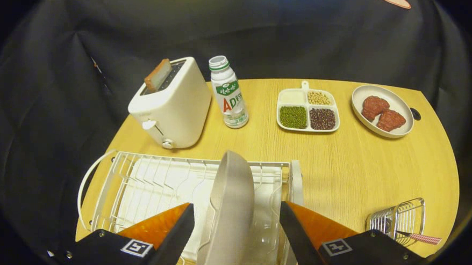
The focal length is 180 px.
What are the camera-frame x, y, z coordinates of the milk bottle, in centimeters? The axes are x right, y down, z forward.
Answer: [-2.4, -10.0, 33.6]
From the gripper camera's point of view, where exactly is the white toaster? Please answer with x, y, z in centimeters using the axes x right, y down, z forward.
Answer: [-13.1, -7.4, 31.3]
